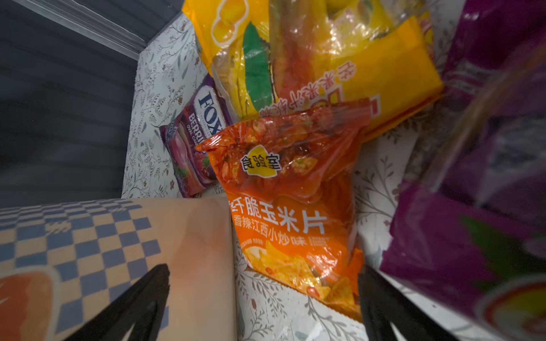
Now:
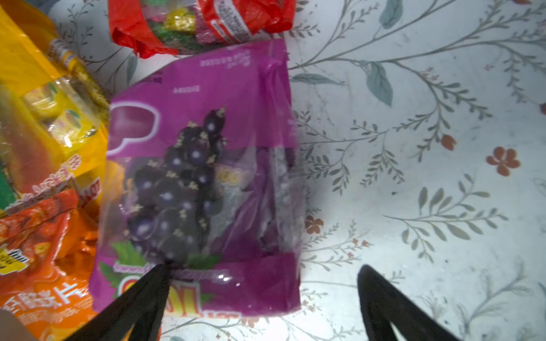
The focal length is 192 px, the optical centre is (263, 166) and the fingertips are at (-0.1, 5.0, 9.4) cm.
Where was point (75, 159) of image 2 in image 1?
[347, 68]
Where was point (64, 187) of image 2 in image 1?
[319, 101]
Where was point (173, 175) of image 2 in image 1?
out of view
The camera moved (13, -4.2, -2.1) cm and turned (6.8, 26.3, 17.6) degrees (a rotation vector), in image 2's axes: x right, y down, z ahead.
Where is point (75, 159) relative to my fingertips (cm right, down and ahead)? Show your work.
In image 1: (347, 68)
Lens distortion: small
Corrected for the turn = (347, 68) rotated by (-6.8, -26.3, -17.6) degrees = (227, 94)
Parallax in x = 227 - 75 = 152 px
Pixels from centre = 227 - 263 = -36 px
Depth = (focal length * move right - pixels from centre * move ahead) / parallax = (192 * 13 - (-36) * (-2.1)) / 152 = (2496 - 75.6) / 152 = 2420.4 / 152 = 15.9 cm
Right of the camera = (x - centre x) * depth / focal length = (75 - 263) * 15.9 / 192 = -15.6 cm
Down from the camera = (y - centre y) * depth / focal length = (159 - 166) * 15.9 / 192 = -0.6 cm
From the fingertips = (right, down, depth) - fingertips = (-15.6, -0.6, 15.9) - (-0.1, 5.0, 9.4) = (-15.5, -5.6, 6.5) cm
Is that point where the fingertips would close? no
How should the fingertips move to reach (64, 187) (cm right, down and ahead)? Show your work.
In image 1: (319, 101)
Lens distortion: small
Corrected for the turn = (319, 101) rotated by (-6.8, -26.3, -17.6) degrees = (212, 126)
Parallax in x = 212 - 64 = 148 px
Pixels from centre = 212 - 263 = -51 px
Depth = (focal length * move right - pixels from centre * move ahead) / parallax = (192 * 13 - (-51) * (-2.1)) / 148 = (2496 - 107.1) / 148 = 2388.9 / 148 = 16.1 cm
Right of the camera = (x - centre x) * depth / focal length = (64 - 263) * 16.1 / 192 = -16.7 cm
Down from the camera = (y - centre y) * depth / focal length = (187 - 166) * 16.1 / 192 = 1.8 cm
From the fingertips = (right, down, depth) - fingertips = (-16.7, 1.8, 16.1) - (-0.1, 5.0, 9.4) = (-16.6, -3.2, 6.7) cm
Is that point where the fingertips would close? no
